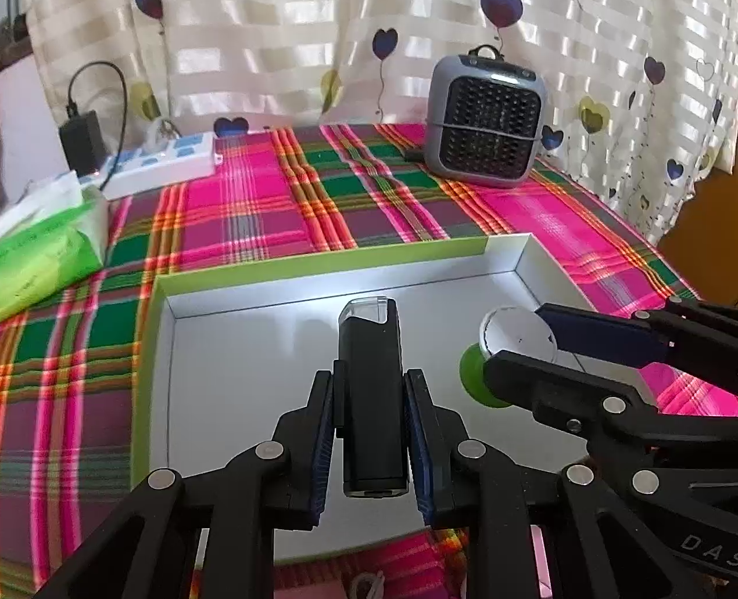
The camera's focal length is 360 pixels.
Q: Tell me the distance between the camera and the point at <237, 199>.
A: 29.7 centimeters
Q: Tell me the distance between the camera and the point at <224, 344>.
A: 18.6 centimeters
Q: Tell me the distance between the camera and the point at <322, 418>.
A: 9.3 centimeters
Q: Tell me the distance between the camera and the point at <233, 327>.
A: 19.4 centimeters
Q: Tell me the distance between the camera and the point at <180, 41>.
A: 27.5 centimeters
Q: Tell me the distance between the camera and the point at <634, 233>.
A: 32.7 centimeters
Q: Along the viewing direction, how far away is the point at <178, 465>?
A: 13.5 centimeters
